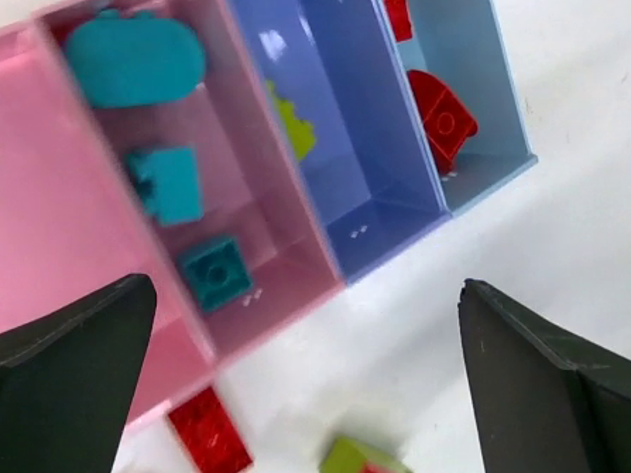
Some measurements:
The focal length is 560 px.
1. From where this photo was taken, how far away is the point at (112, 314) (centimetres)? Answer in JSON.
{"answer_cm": 12.0}
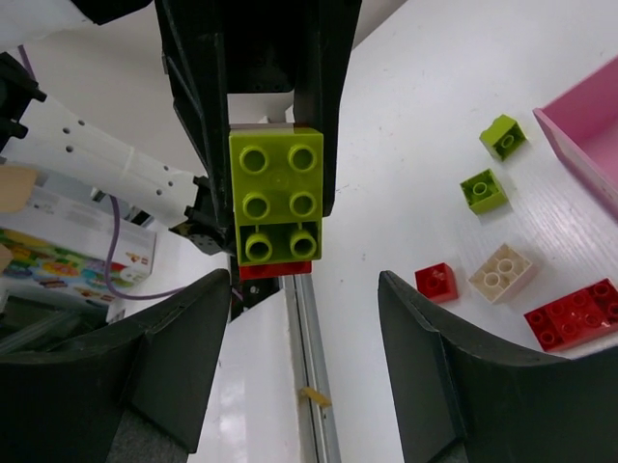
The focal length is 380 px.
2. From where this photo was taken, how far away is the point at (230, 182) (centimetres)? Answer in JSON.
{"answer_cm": 13.5}
